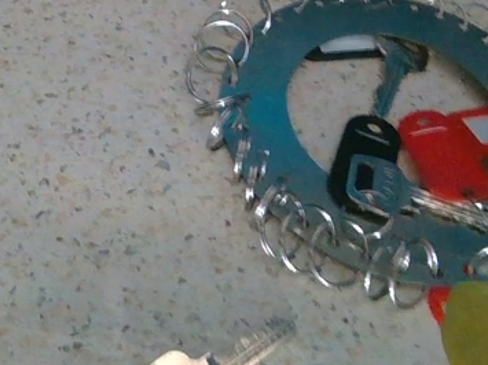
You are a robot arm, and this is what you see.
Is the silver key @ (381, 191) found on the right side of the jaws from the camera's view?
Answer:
yes
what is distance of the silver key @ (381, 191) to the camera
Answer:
approx. 0.191 m
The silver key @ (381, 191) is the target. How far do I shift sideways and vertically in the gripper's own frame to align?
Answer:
0.074 m to the right, 0.038 m down
